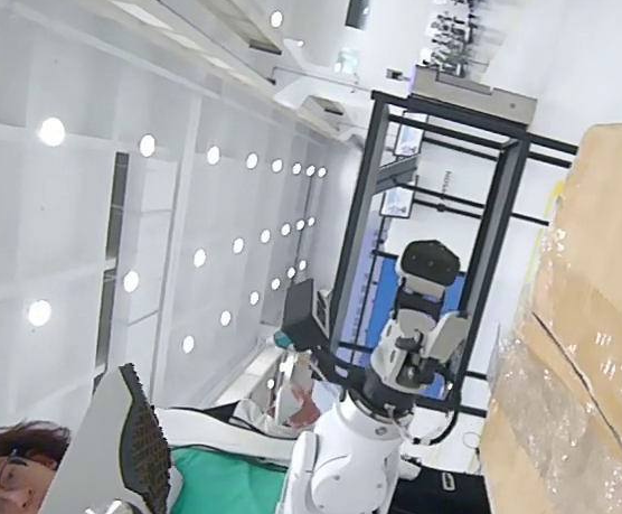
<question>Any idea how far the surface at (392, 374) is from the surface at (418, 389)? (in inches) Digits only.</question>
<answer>1</answer>
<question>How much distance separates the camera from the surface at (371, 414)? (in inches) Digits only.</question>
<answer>19</answer>
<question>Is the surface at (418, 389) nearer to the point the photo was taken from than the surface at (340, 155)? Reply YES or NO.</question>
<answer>YES.</answer>
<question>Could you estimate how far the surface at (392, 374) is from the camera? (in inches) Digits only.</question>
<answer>18</answer>
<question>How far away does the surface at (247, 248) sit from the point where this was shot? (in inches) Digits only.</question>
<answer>276</answer>
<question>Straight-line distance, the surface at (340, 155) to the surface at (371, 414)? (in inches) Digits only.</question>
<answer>256</answer>
